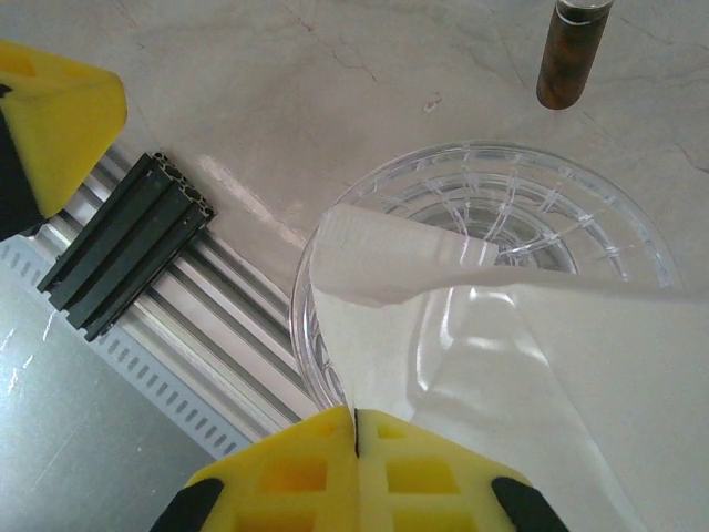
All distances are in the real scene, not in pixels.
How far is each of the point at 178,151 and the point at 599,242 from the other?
0.935ft

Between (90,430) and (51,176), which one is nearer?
(51,176)

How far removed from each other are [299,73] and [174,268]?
172mm

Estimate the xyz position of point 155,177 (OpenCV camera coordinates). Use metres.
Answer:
(-0.133, -0.061, 0.297)

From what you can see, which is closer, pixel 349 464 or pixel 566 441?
pixel 349 464

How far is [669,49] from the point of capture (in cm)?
23.3

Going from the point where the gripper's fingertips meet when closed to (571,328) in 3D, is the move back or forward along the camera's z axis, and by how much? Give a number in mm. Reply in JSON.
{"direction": "forward", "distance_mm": 88}

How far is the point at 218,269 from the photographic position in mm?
327

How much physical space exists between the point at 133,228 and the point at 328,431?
0.281 m

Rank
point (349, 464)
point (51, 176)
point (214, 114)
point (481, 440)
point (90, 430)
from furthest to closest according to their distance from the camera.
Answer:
point (90, 430) → point (214, 114) → point (481, 440) → point (51, 176) → point (349, 464)

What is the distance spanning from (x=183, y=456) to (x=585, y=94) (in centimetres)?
41.3

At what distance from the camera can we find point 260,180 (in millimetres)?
301

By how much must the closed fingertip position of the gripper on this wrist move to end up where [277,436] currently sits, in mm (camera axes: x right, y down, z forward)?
(-14, -5, -16)

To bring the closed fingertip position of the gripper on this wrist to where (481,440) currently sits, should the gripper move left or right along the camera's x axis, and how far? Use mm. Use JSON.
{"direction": "right", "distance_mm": 54}

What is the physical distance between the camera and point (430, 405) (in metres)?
0.179

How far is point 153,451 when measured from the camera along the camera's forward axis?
15.40 inches

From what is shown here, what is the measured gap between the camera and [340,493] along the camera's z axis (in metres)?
0.060

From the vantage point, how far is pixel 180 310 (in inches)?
13.58

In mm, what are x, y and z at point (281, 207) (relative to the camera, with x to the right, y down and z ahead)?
(-47, -42, 303)

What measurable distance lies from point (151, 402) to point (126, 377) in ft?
0.100

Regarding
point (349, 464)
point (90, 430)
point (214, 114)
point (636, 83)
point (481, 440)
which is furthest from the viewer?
point (90, 430)

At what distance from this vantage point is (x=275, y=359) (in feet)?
1.110

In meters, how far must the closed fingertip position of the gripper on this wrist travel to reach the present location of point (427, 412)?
0.094

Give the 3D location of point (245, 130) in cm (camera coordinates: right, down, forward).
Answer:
(-7.0, -9.3, 29.4)

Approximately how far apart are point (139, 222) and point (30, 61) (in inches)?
8.63

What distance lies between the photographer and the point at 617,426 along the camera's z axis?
180 mm

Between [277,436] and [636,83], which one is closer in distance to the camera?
[277,436]
